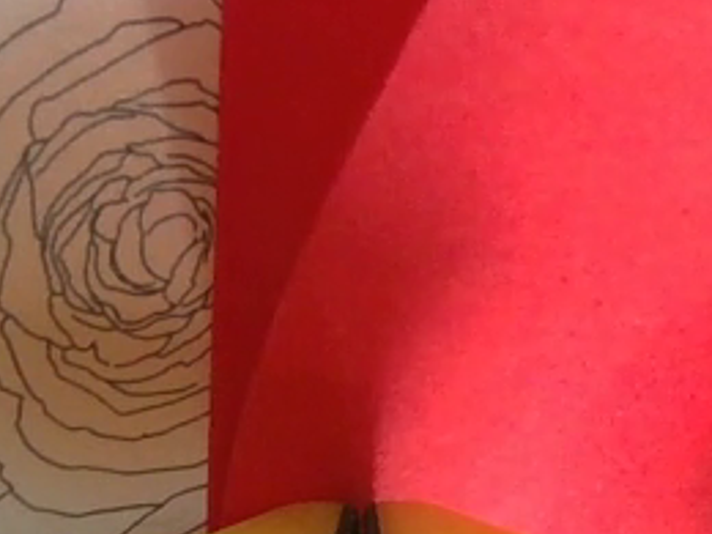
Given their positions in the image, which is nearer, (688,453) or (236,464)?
(236,464)

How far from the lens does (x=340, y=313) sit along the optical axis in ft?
0.280

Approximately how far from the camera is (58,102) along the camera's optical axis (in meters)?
0.071

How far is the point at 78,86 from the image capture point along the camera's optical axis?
0.235 ft

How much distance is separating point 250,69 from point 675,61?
0.122ft

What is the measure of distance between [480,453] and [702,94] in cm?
3.7

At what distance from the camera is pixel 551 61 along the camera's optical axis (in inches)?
3.29

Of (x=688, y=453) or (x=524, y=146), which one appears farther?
(x=688, y=453)

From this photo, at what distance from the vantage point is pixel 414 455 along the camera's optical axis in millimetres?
95

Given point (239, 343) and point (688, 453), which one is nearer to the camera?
point (239, 343)

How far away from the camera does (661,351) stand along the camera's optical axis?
105mm

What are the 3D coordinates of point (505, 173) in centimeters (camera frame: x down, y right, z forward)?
(-0.8, 1.2, 8.6)

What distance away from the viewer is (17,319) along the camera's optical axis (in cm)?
7.5

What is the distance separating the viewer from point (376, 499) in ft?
0.315

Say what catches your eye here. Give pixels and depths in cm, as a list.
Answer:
- sheet (685, 102): 9.2 cm

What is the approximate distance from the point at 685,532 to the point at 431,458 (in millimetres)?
40

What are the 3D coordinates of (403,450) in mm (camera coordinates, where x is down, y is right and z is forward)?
(16, 4, 94)

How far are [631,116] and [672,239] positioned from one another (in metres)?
0.015
